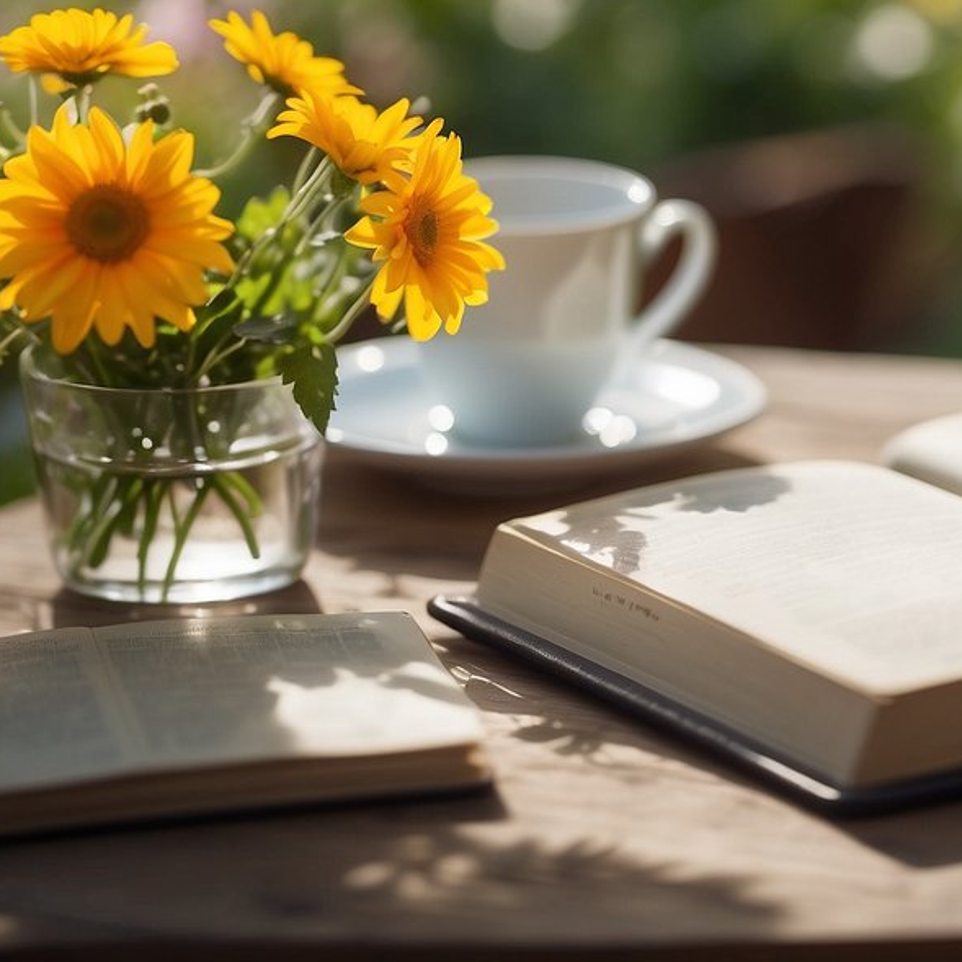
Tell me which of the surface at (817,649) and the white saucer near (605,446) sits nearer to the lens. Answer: surface at (817,649)
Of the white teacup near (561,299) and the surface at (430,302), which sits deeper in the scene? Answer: white teacup near (561,299)
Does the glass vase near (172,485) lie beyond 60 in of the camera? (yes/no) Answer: No.
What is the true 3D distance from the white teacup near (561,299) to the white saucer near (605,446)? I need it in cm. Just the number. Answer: 4.4
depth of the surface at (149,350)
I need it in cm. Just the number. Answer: 77.6
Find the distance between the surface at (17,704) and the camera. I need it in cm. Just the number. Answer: 69.9
